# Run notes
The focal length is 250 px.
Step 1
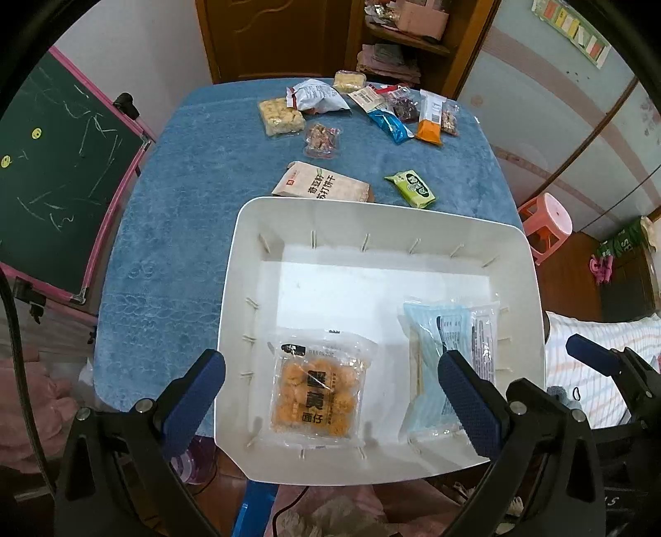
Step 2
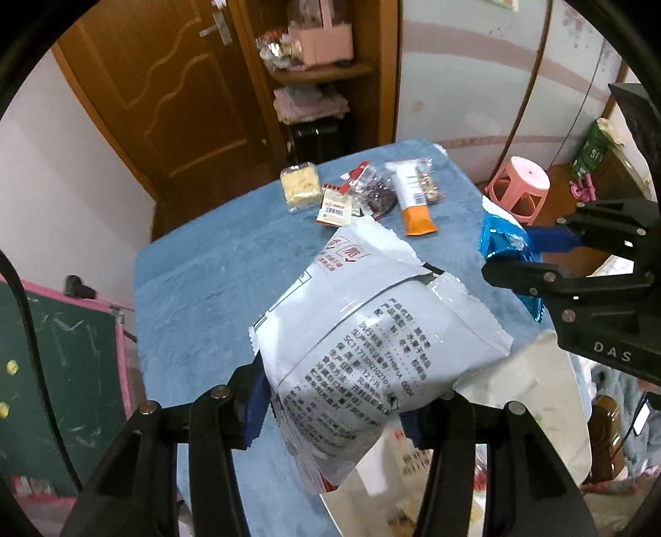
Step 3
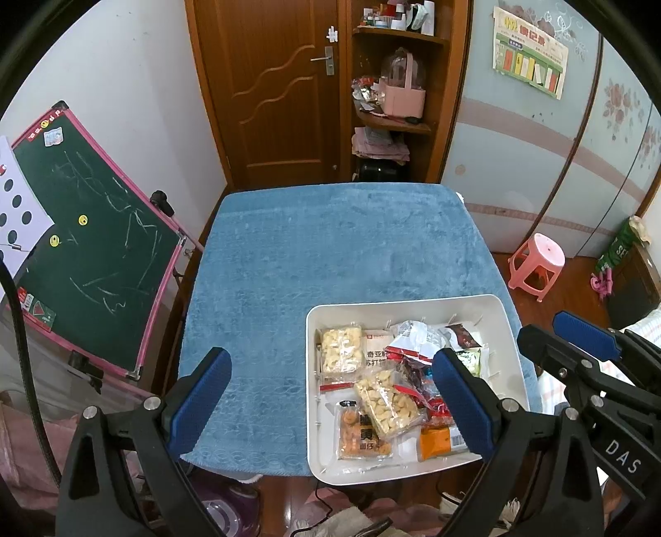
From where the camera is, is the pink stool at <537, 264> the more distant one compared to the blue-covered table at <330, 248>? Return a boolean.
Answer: true
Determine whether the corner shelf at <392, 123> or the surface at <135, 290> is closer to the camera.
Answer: the surface at <135, 290>
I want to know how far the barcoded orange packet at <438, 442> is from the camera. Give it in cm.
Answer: 27.9 cm
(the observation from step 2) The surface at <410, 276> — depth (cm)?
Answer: 8.1 cm
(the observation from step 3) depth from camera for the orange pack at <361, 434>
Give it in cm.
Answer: 29.8 cm
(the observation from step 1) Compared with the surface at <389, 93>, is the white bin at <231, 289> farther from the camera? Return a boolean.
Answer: false
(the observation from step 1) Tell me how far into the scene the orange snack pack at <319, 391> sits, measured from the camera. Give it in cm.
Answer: 24.2 cm
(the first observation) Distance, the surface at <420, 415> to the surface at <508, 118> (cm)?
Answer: 112.4 cm
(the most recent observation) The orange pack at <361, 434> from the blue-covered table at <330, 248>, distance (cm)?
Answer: 36.1 cm
